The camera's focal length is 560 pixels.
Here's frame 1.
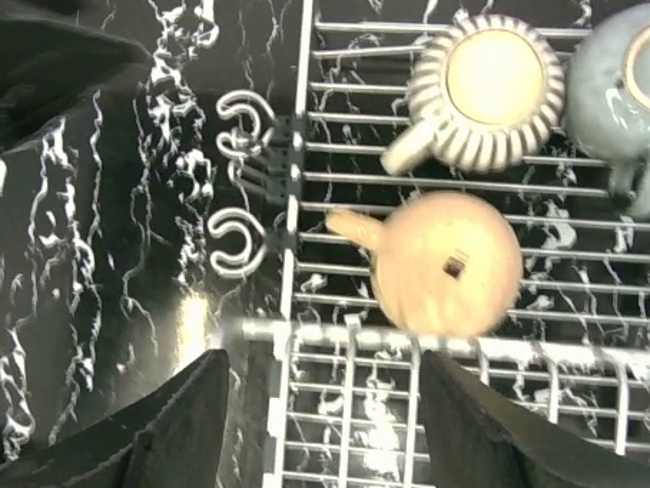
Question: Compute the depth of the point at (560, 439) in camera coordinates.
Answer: 8.3 centimeters

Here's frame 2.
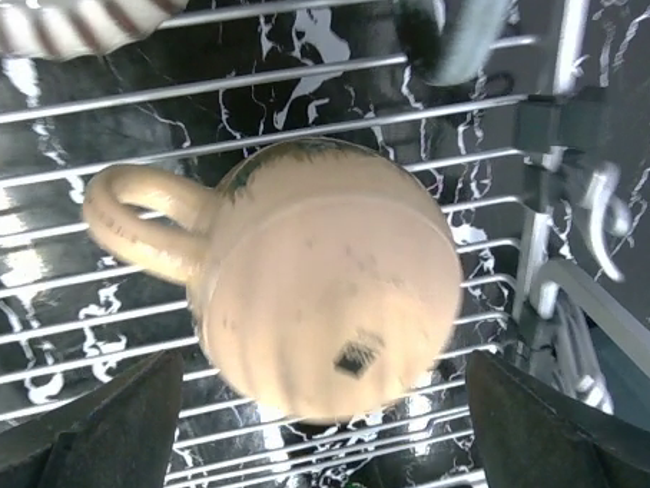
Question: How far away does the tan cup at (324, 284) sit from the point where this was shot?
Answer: 16.4 centimeters

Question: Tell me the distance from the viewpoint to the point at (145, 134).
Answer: 26.2 centimeters

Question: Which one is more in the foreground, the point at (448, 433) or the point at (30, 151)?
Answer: the point at (30, 151)

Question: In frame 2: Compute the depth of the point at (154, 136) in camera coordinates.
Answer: 26.3 centimeters

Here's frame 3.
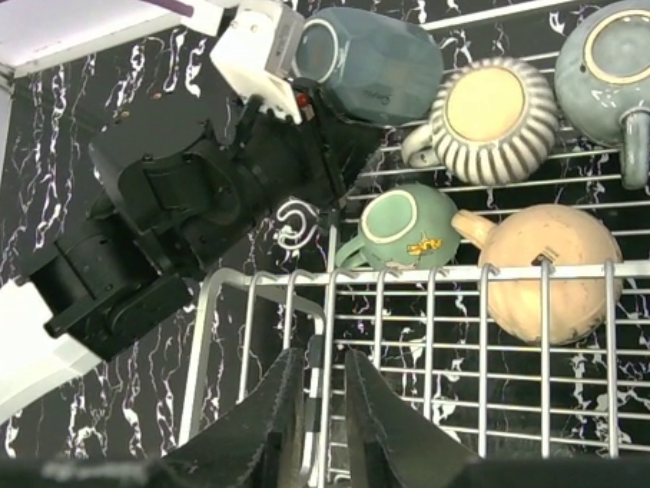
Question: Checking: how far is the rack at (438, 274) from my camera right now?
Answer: 33.0 centimeters

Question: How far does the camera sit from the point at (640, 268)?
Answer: 28.8 centimeters

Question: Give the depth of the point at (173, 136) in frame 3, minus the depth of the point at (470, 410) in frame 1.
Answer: 22.8 centimeters

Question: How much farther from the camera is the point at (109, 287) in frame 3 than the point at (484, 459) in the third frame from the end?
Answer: 26.6 centimeters

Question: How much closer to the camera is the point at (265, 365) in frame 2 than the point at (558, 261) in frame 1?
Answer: 29.0 centimeters

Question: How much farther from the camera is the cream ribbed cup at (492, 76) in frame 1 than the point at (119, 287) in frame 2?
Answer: 6.0 centimeters

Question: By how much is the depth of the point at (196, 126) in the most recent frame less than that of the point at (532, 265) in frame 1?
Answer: 13.8 centimeters

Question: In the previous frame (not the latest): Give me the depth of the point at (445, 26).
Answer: 16.4 centimeters

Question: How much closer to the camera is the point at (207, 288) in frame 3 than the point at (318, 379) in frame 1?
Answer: 11.5 centimeters

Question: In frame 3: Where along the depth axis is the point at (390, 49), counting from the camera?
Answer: 41.5 centimeters

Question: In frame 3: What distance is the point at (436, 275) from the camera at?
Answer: 30.7 centimeters

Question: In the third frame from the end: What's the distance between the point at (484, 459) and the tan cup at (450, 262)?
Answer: 26.3 centimeters

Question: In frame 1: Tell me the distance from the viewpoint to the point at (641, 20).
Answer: 34.7 centimeters

